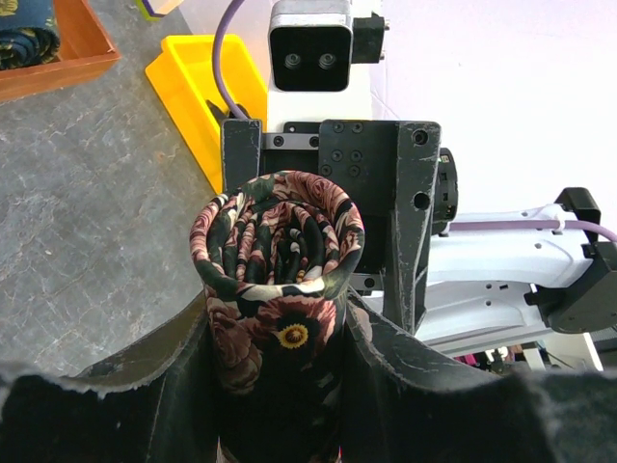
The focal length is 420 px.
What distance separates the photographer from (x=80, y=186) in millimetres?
400

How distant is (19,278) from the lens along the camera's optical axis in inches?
12.61

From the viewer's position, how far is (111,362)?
0.242 feet

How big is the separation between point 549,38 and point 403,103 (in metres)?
0.225

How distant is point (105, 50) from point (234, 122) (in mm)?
326

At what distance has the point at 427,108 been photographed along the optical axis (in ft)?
2.347

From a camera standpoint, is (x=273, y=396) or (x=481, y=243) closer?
(x=273, y=396)

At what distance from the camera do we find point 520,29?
64.3 cm

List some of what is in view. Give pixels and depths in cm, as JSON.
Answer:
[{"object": "roll", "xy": [278, 236], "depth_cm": 11.7}]

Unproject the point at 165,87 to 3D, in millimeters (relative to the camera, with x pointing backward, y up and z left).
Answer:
(-552, 195, 194)

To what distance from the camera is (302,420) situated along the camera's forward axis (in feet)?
0.345

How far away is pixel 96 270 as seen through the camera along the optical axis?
38.5cm

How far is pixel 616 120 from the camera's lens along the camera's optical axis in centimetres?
66.7

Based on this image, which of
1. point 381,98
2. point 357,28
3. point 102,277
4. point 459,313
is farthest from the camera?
point 381,98

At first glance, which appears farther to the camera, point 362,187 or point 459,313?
point 459,313

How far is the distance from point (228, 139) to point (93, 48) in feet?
1.110

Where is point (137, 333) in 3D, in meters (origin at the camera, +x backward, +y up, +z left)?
(-0.404, -0.101, 0.171)

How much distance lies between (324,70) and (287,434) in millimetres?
182
